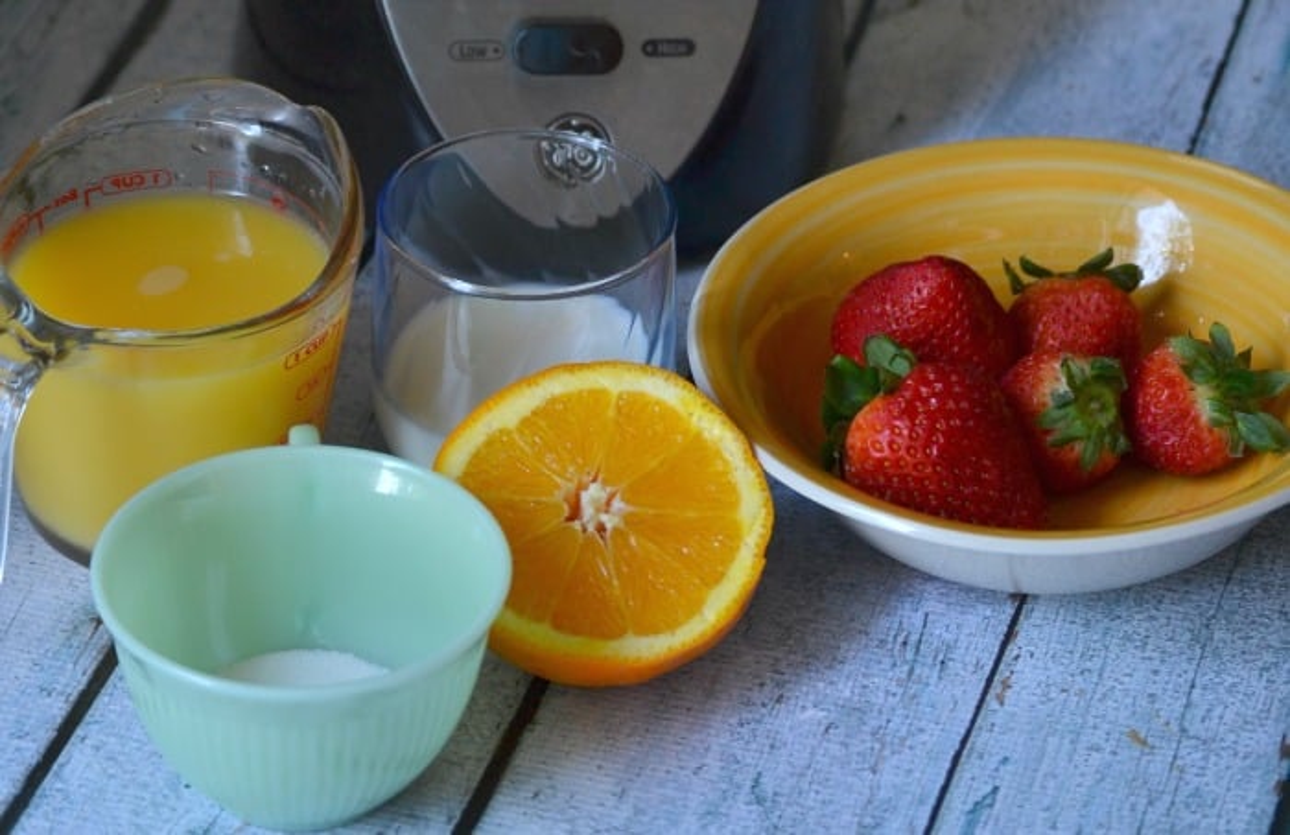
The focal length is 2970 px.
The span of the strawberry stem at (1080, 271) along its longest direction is 1.4 inches.
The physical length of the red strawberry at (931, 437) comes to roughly 2.3 inches.
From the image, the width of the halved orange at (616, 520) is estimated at 2.9 inches.
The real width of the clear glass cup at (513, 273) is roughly 3.4 inches.
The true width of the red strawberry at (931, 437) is 1.4 inches.
